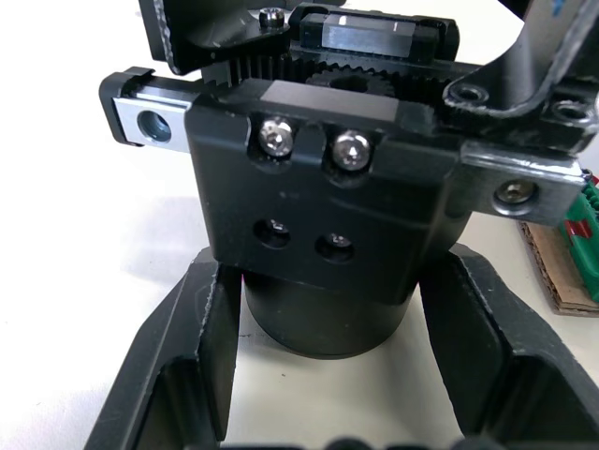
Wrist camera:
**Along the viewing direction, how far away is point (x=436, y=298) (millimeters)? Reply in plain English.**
The picture puts point (x=436, y=298) at a depth of 78 mm.

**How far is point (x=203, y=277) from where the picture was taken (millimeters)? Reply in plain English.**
Point (x=203, y=277) lies at roughly 71 mm from the camera.

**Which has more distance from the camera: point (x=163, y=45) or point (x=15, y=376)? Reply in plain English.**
Looking at point (x=15, y=376) and point (x=163, y=45), the one further back is point (x=15, y=376).

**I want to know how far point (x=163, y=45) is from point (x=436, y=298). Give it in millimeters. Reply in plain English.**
Straight-line distance, point (x=163, y=45) to point (x=436, y=298): 70 mm.

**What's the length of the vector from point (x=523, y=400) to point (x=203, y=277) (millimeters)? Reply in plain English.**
Between point (x=523, y=400) and point (x=203, y=277), the distance is 58 mm.

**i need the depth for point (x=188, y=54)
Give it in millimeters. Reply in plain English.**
From where the picture was taken, point (x=188, y=54) is about 63 mm away.

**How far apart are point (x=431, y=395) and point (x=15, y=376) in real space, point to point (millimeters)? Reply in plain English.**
The distance of point (x=431, y=395) from point (x=15, y=376) is about 95 mm.

